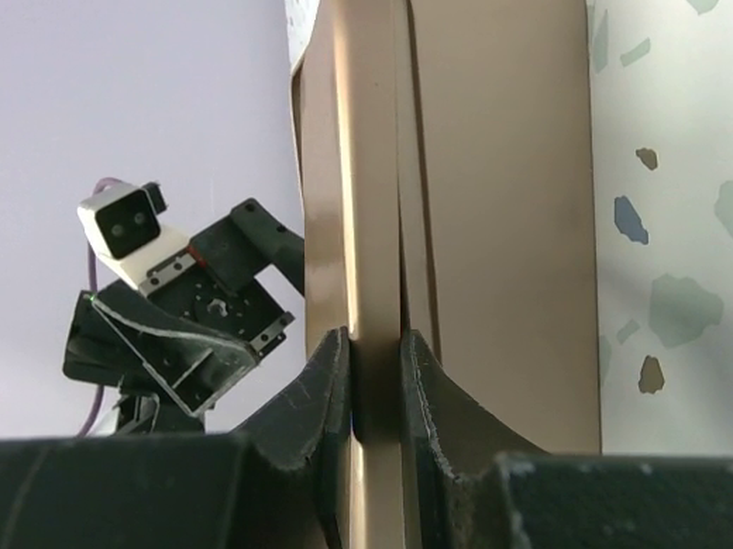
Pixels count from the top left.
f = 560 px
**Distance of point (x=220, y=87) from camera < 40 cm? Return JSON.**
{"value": false}

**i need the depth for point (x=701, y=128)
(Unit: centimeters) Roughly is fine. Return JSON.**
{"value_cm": 12}

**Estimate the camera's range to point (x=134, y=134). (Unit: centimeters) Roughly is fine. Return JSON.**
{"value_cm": 71}

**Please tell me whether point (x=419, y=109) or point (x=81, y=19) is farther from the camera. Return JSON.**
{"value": "point (x=81, y=19)"}

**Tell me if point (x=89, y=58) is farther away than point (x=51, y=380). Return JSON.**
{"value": false}

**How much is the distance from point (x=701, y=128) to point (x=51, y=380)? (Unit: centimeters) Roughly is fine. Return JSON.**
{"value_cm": 86}

